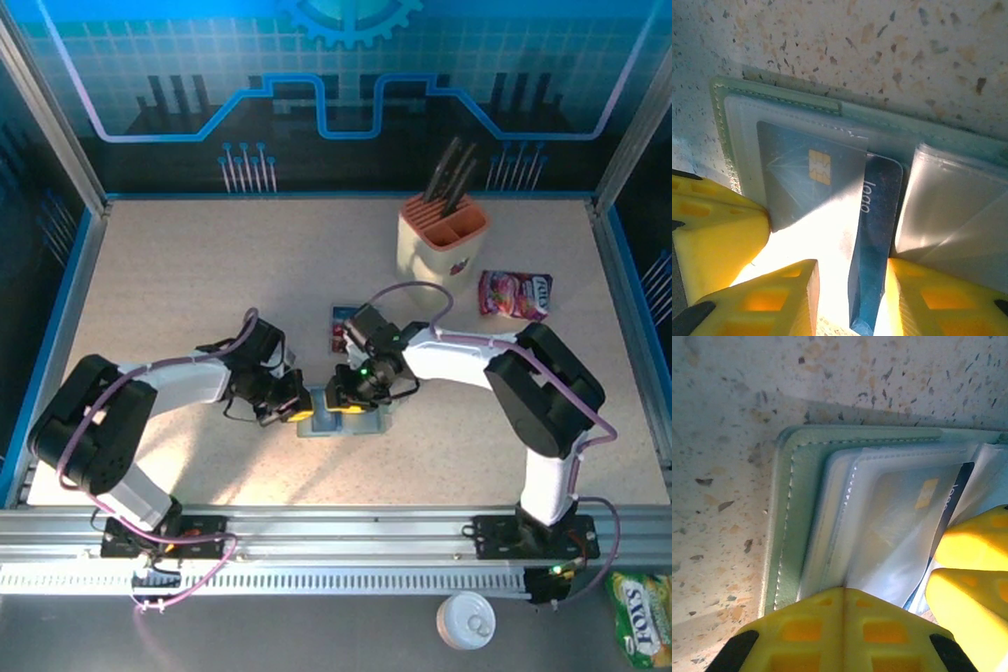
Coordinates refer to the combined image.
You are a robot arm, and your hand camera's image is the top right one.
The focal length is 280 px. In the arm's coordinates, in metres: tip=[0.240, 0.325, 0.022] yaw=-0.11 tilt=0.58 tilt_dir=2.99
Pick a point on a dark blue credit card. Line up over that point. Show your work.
Dark blue credit card: pixel (877, 210)
Where the gripper would land: (862, 260)
Gap right in the picture ≈ 0.005 m
Gap up in the picture ≈ 0.024 m
Picture right, in the arm's axes = (cos(yaw), sin(yaw)) = (cos(-0.11), sin(-0.11)) = (0.994, -0.110)
Picture up, in the arm's axes = (-sin(yaw), cos(yaw)) = (0.110, 0.994)
Move = gap right × picture right + gap up × picture up = 0.005 × (0.994, -0.110) + 0.024 × (0.110, 0.994) = (0.008, 0.023) m
New position = tip + move = (0.240, 0.325) + (0.008, 0.023) = (0.248, 0.348) m
Distance to move = √(0.008² + 0.023²) = 0.024 m
Already lined up (within 0.02 m)? 0.024 ≥ 0.02, so no
